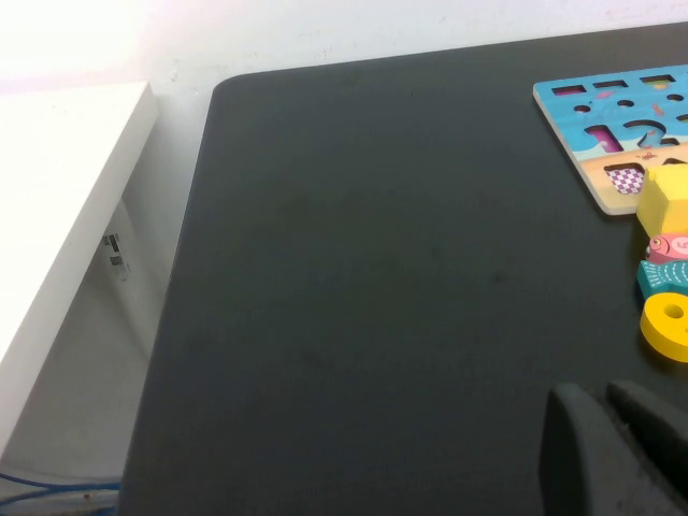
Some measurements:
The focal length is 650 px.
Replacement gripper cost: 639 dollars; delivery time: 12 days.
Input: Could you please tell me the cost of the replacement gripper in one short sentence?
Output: The replacement gripper costs 639 dollars.
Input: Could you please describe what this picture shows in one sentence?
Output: A dark tabletop holds a colorful puzzle board and a few small toy pieces at its right edge, with a white surface to the left and dark gripper fingers at the lower right.
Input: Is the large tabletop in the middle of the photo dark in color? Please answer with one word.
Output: Yes
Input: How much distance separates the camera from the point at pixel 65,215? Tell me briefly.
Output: 0.429 m, roughly.
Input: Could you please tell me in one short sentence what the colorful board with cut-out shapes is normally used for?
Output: It is normally used as a children's puzzle for fitting pieces into matching holes.
